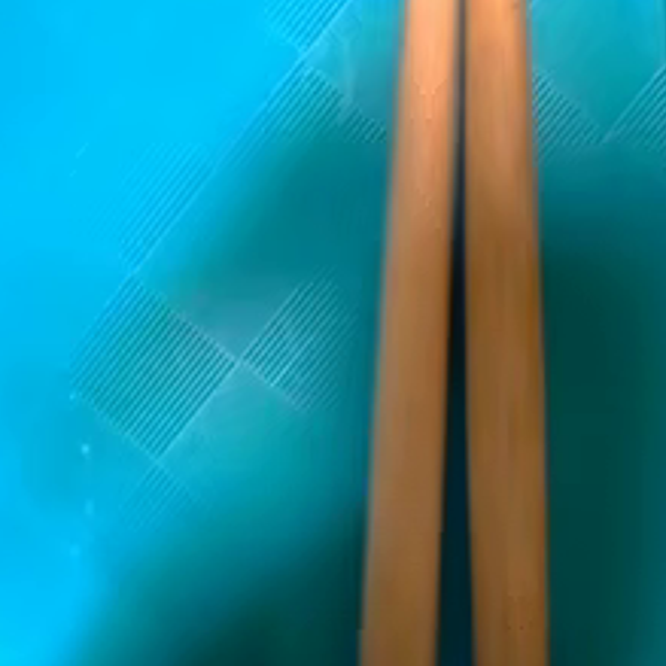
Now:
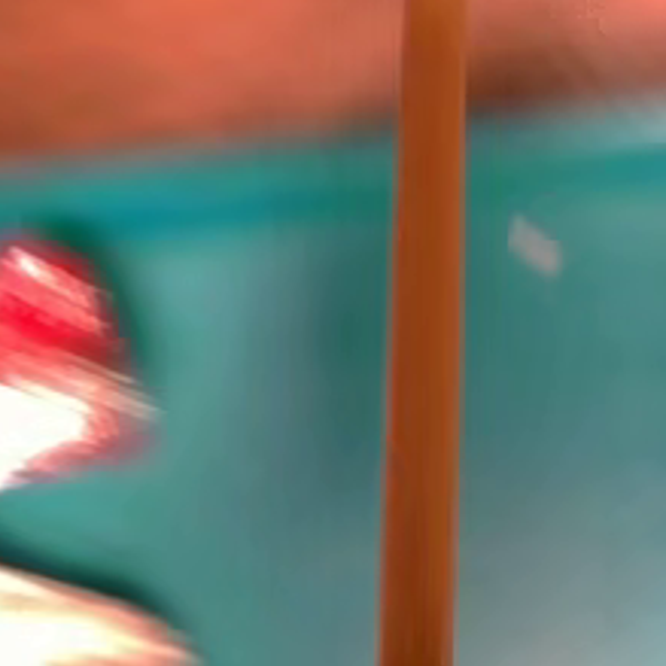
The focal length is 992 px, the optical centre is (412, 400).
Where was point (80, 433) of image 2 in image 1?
out of view
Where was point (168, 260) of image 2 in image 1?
out of view
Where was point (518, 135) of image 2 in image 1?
out of view
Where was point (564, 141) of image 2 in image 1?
out of view
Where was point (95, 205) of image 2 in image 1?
out of view
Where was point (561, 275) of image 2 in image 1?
out of view
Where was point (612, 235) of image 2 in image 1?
out of view
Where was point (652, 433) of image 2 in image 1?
out of view
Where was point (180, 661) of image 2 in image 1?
out of view
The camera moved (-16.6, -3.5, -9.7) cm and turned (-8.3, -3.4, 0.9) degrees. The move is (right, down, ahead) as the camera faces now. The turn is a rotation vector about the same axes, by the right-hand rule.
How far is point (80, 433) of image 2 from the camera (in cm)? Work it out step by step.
Match in image 1: out of view, so can't triangulate
Depth ≈ 18.3 cm
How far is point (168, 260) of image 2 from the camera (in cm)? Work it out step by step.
Match in image 1: out of view, so can't triangulate
Depth ≈ 19.1 cm
